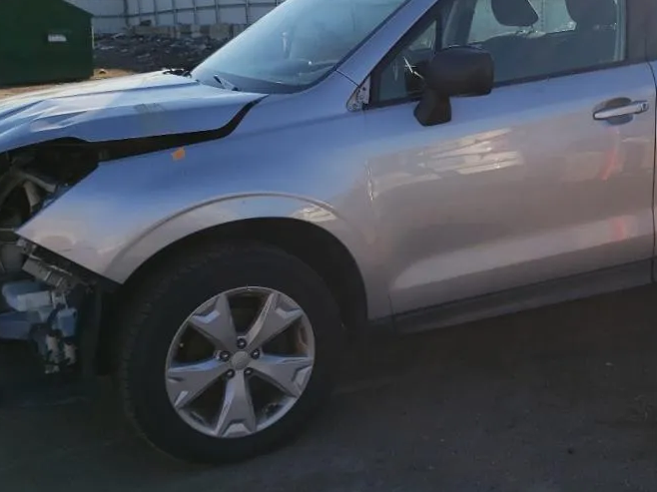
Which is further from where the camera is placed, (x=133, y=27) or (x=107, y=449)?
(x=133, y=27)

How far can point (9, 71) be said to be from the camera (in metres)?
22.0

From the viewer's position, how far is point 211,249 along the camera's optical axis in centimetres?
362

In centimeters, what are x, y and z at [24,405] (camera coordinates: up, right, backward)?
(-56, -107, -369)

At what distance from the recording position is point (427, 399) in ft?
14.2

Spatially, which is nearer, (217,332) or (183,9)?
(217,332)

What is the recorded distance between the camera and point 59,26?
2245 centimetres

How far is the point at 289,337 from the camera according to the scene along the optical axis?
3820 mm

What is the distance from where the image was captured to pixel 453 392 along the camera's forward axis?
436 cm

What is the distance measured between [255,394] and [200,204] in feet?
2.56

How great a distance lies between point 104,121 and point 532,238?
5.67 ft

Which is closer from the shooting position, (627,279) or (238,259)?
(238,259)

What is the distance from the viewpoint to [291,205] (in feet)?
11.9

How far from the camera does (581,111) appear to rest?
403cm

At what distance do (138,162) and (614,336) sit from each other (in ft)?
8.42

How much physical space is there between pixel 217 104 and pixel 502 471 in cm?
171

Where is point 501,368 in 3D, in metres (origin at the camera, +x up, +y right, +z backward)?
(-0.56, 0.79, -4.57)

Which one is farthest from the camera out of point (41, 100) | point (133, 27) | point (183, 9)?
point (133, 27)

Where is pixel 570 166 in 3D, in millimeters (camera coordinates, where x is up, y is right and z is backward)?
(326, 990, -4032)

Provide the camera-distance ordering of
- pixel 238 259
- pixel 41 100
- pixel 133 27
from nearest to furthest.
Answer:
pixel 238 259 → pixel 41 100 → pixel 133 27

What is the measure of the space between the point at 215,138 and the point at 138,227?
0.43 m

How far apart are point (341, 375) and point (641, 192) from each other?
1.58 m

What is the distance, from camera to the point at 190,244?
11.9 ft
